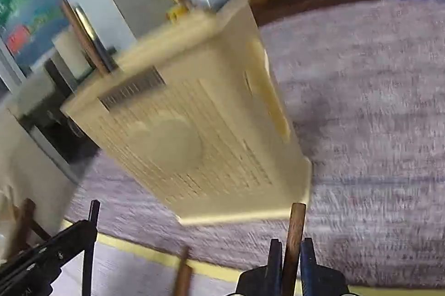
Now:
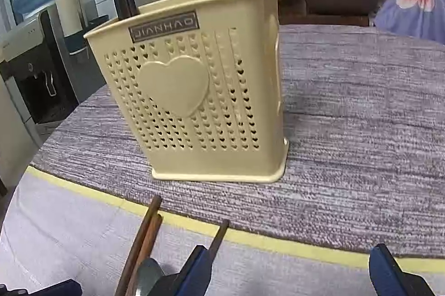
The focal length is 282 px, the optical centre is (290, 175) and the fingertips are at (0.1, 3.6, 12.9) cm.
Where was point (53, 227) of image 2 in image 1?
[94, 284]
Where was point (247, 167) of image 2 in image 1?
[268, 203]
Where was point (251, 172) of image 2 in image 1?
[274, 207]
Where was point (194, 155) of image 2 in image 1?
[210, 200]
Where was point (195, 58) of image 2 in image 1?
[173, 114]
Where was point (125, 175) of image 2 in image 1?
[153, 223]
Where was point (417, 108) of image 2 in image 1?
out of view
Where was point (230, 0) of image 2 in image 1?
[189, 49]
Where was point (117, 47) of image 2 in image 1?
[95, 115]
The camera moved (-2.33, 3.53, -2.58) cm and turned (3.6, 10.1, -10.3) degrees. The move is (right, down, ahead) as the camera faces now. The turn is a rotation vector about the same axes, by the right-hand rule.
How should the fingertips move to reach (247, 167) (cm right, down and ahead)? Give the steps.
In image 1: (268, 203)
Lens distortion: small
Corrected for the turn = (268, 203) rotated by (-3.6, -10.1, 10.3) degrees = (210, 213)
Shift in y = 213 - 167 = 46 px
Pixels from centre = 213 - 175 = 38 px
Depth = (focal length · move down - pixels from centre · move ahead) / shift = (282 · 3.53 - 38 · (-2.58)) / 46 = (995.46 - (-98.04)) / 46 = 1093.5 / 46 = 23.8 cm
Right of the camera = (x - centre x) · depth / focal length = (247 - 290) · 23.8 / 282 = -3.6 cm
Down from the camera = (y - centre y) · depth / focal length = (167 - 175) · 23.8 / 282 = -0.7 cm
From the fingertips = (right, down, depth) - fingertips = (-3.6, -0.7, 23.8) - (0.1, 3.6, 12.9) = (-3.7, -4.3, 10.9) cm
Is that point where the fingertips would close? no
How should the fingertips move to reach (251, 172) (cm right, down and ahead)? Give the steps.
In image 1: (274, 207)
Lens distortion: small
Corrected for the turn = (274, 207) rotated by (-3.6, -10.1, 10.3) degrees = (216, 218)
Shift in y = 218 - 172 = 46 px
Pixels from centre = 218 - 175 = 43 px
Depth = (focal length · move down - pixels from centre · move ahead) / shift = (282 · 3.53 - 43 · (-2.58)) / 46 = (995.46 - (-110.94)) / 46 = 1106.4 / 46 = 24.1 cm
Right of the camera = (x - centre x) · depth / focal length = (251 - 290) · 24.1 / 282 = -3.3 cm
Down from the camera = (y - centre y) · depth / focal length = (172 - 175) · 24.1 / 282 = -0.3 cm
From the fingertips = (right, down, depth) - fingertips = (-3.3, -0.3, 24.1) - (0.1, 3.6, 12.9) = (-3.4, -3.9, 11.2) cm
Is that point where the fingertips would close? no
